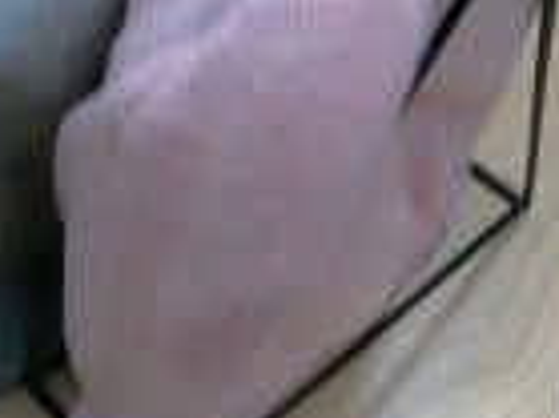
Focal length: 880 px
In camera coordinates, point (166, 142) has a depth of 15.8 centimeters.
The distance from the camera to point (295, 395) exceeds that to point (195, 62) by 13.5 centimeters.
The actual distance between point (166, 142) and point (122, 255) is close to 3.1 centimeters.
Given point (504, 46) and point (122, 255), the farther one from the lens is point (504, 46).
Seen from the camera, point (50, 26) lies at a depth of 18.3 centimeters.
